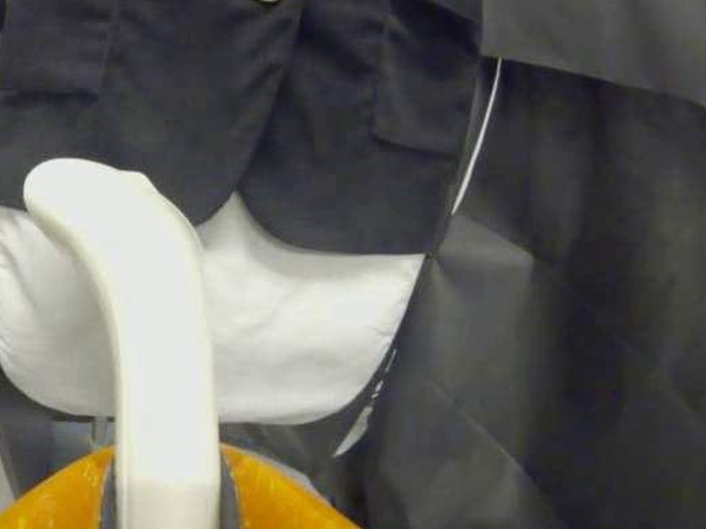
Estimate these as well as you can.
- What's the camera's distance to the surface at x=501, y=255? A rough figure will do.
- Roughly 91 cm
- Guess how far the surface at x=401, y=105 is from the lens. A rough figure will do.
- Roughly 29 cm
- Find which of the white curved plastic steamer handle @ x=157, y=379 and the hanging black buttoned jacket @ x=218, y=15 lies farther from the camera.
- The hanging black buttoned jacket
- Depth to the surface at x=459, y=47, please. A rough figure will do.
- Roughly 29 cm
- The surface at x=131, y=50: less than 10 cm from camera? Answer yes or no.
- No
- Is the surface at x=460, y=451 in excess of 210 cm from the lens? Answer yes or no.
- No
